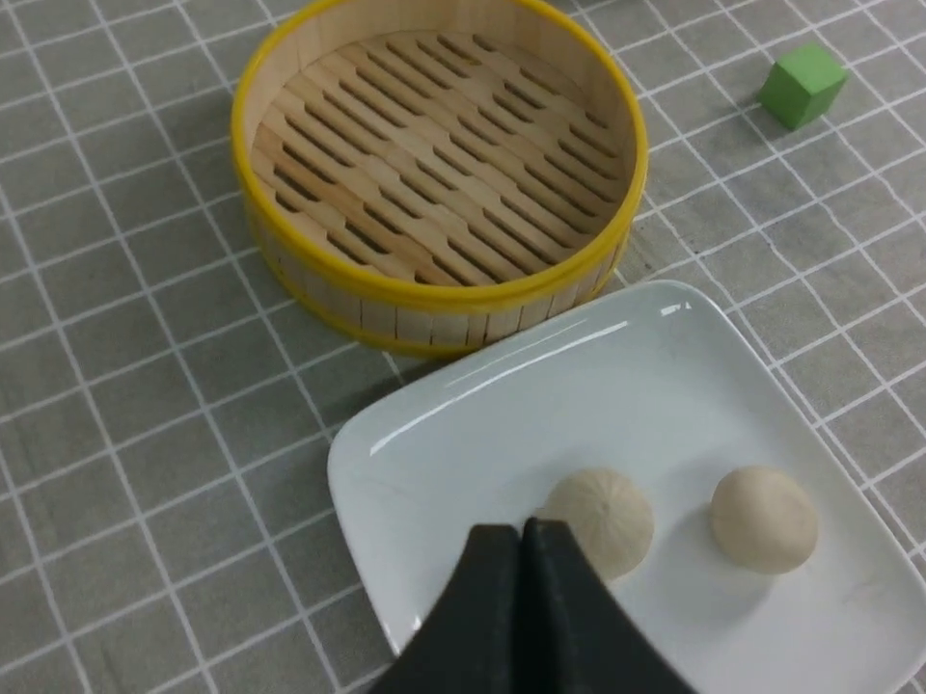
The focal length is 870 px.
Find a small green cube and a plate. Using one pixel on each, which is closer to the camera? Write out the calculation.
Small green cube: at (804, 83), depth ≈ 54.5 cm
Plate: at (633, 388), depth ≈ 47.2 cm
Depths: 47.2 < 54.5
Closer to the camera: plate
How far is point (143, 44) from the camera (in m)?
0.558
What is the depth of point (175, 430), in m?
0.446
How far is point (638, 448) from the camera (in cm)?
45.6
